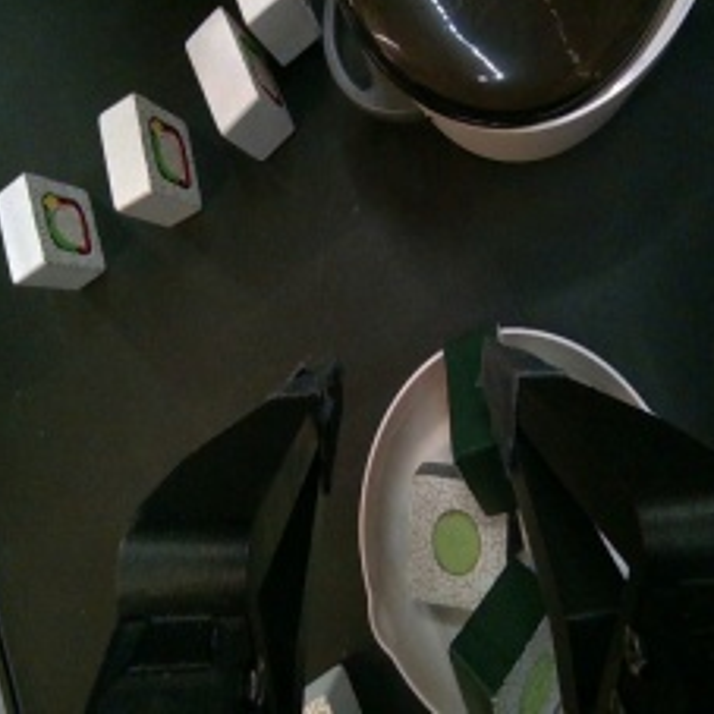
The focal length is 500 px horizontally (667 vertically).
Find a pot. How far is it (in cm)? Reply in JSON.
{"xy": [517, 33], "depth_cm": 14.1}
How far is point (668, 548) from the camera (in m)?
0.07
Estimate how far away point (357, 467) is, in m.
0.22
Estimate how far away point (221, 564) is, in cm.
7.2
